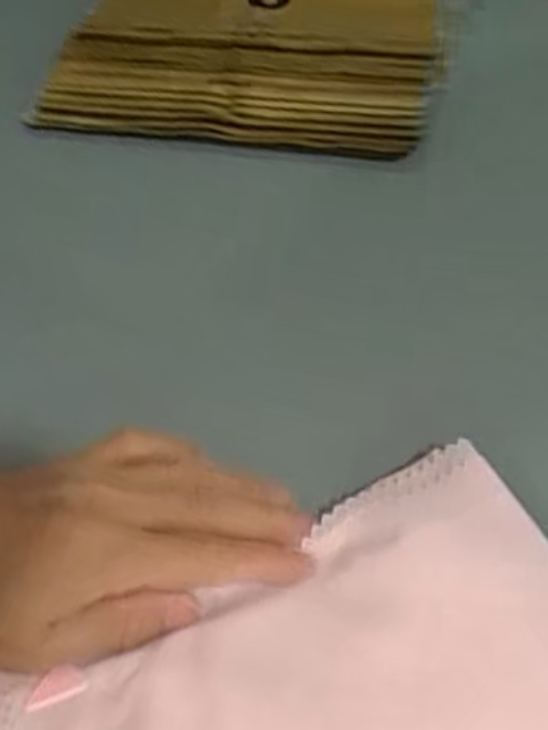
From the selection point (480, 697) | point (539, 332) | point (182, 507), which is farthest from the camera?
point (539, 332)

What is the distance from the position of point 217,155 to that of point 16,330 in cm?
20.6

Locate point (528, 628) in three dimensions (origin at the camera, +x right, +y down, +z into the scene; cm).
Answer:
(9.5, 9.8, 37.7)

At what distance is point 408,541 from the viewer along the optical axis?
0.407 m

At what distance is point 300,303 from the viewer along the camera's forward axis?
65.5 centimetres

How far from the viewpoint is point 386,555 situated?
0.405m

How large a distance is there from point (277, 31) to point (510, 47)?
17.9 cm

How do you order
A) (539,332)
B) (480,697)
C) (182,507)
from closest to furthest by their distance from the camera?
(480,697) → (182,507) → (539,332)

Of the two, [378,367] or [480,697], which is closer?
[480,697]

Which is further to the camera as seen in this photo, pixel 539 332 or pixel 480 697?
pixel 539 332

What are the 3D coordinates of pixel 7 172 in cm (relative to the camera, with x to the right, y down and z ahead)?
(-17.3, -12.5, 65.4)

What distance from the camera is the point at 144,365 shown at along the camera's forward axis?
713 mm

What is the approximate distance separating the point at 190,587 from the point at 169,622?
1.6 centimetres

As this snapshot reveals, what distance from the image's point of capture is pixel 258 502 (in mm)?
421

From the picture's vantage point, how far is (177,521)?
40.0 centimetres

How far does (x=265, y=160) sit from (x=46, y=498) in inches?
11.74

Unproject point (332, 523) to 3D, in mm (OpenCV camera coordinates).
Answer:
(24, 66, 421)

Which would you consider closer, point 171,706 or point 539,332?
point 171,706

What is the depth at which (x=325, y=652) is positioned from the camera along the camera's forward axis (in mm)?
382

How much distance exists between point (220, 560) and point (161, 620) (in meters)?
0.032

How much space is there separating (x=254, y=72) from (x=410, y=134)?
0.360 ft

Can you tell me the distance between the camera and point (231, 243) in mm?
648

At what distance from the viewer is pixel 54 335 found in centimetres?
71.4
